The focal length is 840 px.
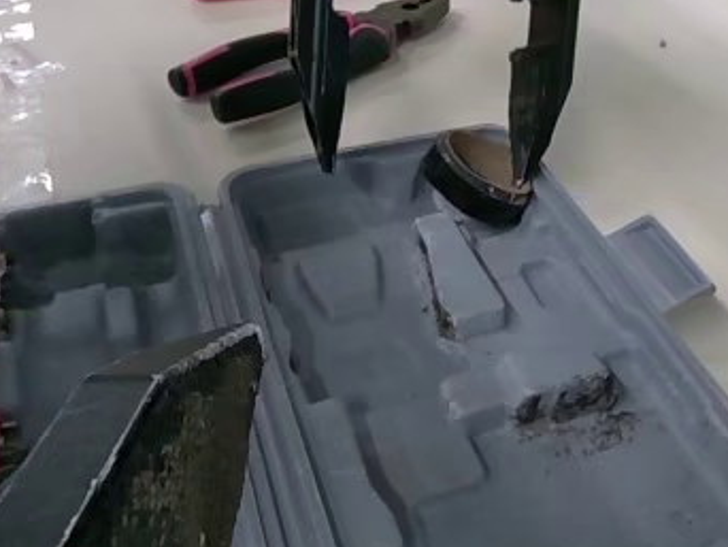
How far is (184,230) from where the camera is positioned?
297 millimetres

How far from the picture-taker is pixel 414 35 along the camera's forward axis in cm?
42.8

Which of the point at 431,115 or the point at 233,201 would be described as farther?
the point at 431,115

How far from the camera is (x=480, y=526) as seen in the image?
0.703 feet

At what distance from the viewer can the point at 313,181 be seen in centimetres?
32.0

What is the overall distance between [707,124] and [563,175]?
80 millimetres

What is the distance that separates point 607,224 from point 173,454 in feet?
0.84

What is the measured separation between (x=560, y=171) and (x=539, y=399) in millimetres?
126

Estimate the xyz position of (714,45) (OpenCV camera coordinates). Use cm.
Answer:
(17.9, -11.8, 41.3)

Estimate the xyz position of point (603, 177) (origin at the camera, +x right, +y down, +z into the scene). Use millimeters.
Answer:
(95, -39, 328)

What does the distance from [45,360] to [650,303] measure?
7.43 inches

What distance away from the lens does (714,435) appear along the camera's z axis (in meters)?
0.22

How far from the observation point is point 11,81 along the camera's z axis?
1.397 ft

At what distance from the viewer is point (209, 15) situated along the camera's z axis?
462 mm

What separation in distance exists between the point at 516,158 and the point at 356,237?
67 mm

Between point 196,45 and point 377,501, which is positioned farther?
point 196,45

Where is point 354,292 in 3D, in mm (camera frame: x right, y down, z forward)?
(-3, 6, 285)

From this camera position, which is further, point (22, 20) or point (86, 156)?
point (22, 20)

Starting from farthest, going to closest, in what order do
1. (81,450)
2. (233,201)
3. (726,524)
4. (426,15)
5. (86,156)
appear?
1. (426,15)
2. (86,156)
3. (233,201)
4. (726,524)
5. (81,450)

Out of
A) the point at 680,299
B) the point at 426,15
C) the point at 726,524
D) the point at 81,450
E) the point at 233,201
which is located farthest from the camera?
the point at 426,15

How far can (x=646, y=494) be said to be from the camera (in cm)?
21.9

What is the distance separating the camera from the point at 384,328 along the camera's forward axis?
271 mm

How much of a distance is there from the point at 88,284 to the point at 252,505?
121mm
